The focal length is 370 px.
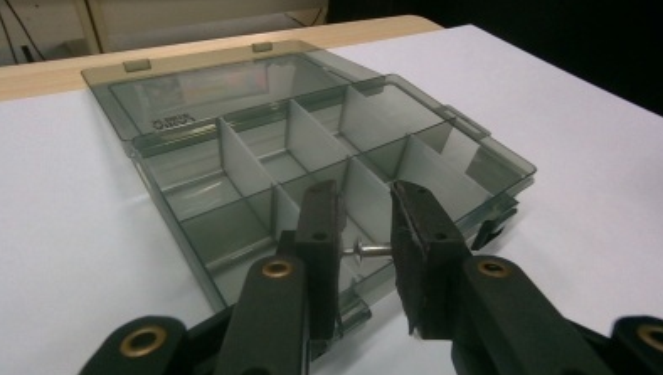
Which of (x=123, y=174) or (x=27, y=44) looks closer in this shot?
(x=123, y=174)

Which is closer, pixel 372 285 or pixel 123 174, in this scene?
pixel 372 285

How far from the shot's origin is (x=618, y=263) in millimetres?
231

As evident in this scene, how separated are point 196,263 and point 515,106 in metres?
0.34

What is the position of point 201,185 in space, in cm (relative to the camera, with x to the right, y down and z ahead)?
(-7.8, -0.1, 21.8)

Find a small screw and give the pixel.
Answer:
[369, 251]

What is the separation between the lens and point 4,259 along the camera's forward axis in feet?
0.55

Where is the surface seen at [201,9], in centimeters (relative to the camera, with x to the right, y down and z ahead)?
(-49.5, -67.7, 136.9)

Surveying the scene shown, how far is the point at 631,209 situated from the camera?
0.27 meters

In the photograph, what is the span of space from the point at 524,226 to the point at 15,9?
1.41 metres

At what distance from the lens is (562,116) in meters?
0.37

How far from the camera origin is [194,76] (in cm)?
30.0

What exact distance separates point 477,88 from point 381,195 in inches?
9.95

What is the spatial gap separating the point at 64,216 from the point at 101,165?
0.136 ft

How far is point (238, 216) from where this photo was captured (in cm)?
17.0

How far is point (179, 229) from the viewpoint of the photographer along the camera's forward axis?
0.483ft

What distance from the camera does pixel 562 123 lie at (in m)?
0.36

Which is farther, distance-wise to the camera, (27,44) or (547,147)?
(27,44)
